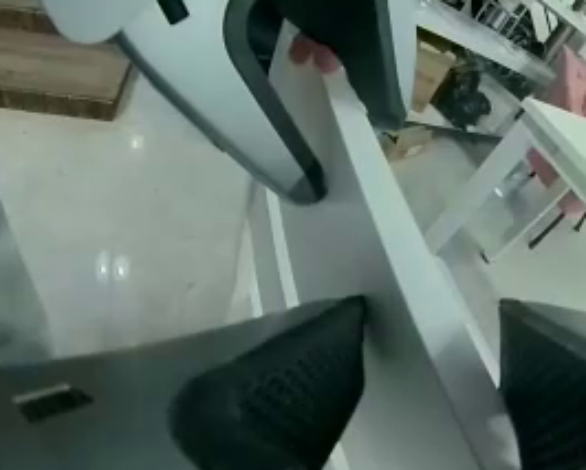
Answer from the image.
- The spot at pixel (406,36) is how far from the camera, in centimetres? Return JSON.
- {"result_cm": 11.4}
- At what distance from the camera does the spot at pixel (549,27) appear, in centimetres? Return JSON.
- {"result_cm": 385.6}
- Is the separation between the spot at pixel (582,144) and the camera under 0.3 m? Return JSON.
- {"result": false}
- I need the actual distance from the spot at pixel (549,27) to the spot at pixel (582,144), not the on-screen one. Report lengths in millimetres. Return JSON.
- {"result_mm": 6159}
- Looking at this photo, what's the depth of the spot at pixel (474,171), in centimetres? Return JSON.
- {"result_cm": 172.8}
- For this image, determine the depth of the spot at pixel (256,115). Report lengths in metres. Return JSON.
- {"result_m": 0.106}
